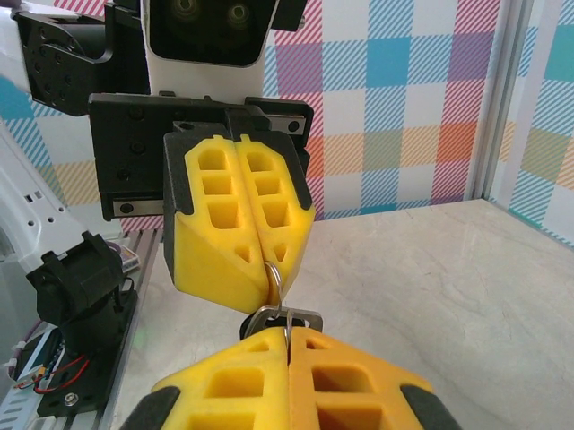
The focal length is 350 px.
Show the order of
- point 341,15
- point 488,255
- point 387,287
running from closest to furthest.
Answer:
point 387,287 → point 488,255 → point 341,15

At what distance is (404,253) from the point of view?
60.9 centimetres

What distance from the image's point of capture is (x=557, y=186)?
2.114ft

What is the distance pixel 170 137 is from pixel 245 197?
0.120 feet

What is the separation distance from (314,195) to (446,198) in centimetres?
33.0

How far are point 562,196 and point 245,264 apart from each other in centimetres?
74.4

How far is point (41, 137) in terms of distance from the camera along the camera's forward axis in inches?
24.77

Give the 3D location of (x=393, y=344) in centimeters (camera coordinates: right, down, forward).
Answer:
(13.7, 15.9, 43.6)

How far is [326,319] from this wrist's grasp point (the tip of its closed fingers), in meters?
0.41

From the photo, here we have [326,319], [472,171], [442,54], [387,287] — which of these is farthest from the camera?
[472,171]

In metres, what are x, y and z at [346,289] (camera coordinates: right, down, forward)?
(0.097, 0.112, 0.533)

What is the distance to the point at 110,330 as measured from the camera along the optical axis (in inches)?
17.17

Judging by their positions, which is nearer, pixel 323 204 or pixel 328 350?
pixel 328 350

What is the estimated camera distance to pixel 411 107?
72.8 cm

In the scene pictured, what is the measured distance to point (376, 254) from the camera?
24.16 inches

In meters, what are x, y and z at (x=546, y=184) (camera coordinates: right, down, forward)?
(0.503, -0.061, 0.665)

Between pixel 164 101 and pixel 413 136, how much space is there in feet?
2.33

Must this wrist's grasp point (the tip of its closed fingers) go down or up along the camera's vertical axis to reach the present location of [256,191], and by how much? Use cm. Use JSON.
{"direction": "up", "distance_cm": 4.4}

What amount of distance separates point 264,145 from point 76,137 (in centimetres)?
63.2

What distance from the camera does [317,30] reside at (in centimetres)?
63.3

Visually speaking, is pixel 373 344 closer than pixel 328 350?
No

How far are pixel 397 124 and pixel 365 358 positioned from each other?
0.74 meters

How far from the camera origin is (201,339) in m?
0.46

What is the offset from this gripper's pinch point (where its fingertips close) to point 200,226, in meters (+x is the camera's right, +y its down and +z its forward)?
(-0.027, -0.032, 0.017)

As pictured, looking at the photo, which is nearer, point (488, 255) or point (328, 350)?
point (328, 350)

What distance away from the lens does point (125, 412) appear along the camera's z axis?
0.37 metres

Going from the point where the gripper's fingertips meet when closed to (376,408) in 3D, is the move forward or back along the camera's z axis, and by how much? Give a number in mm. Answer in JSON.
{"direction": "back", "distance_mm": 34}
